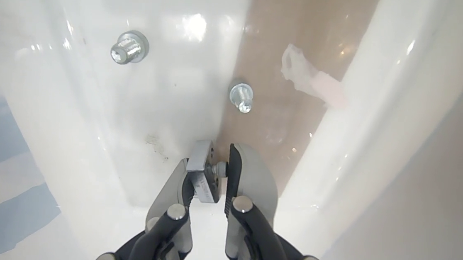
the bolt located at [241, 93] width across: 1.2 centimeters.
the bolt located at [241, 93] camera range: 10.3 centimeters.
